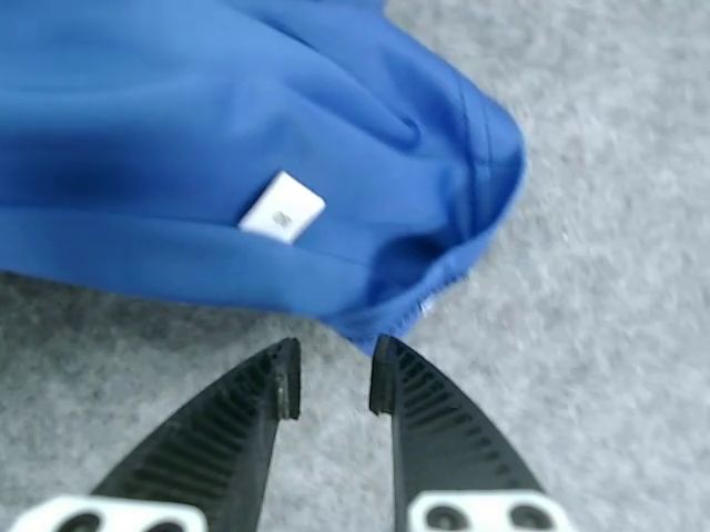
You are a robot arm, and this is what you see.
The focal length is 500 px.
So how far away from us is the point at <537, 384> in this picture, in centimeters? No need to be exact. approx. 15 cm
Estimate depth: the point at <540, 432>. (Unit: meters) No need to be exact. approx. 0.15 m
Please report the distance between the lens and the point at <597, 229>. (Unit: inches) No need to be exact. approx. 6 in
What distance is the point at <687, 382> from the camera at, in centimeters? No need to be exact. approx. 16 cm
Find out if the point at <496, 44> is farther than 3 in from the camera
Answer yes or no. yes
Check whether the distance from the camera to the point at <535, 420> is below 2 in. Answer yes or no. no
